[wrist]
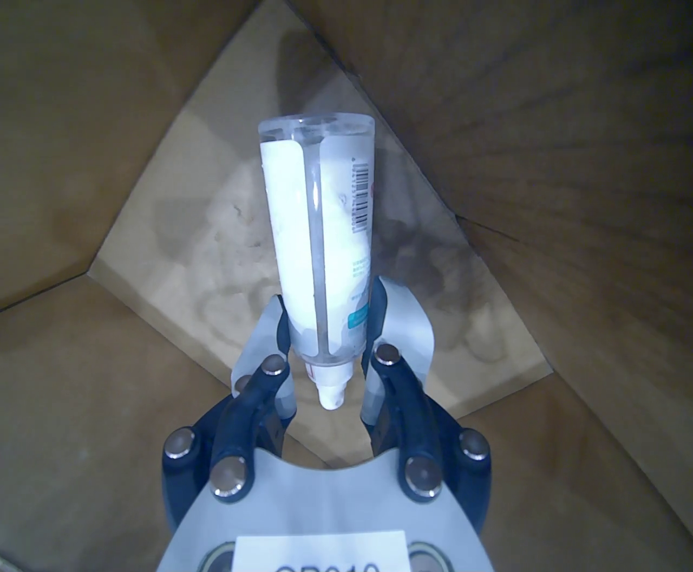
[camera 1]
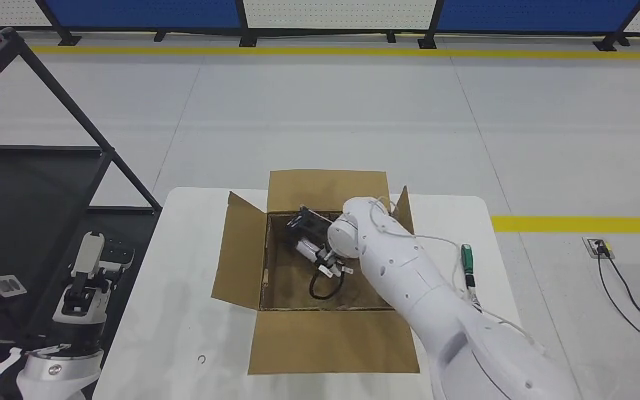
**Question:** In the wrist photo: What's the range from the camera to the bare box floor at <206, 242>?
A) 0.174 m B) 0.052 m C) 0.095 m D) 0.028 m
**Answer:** A)

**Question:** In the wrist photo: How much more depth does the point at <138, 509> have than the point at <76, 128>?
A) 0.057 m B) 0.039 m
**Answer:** B)

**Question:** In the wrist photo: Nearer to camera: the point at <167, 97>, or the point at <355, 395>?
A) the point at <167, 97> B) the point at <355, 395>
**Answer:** A)

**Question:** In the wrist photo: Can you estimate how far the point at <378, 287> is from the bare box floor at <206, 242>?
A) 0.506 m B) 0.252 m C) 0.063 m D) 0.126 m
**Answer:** D)

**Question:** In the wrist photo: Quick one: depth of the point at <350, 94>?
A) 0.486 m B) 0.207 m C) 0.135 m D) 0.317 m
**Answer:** C)

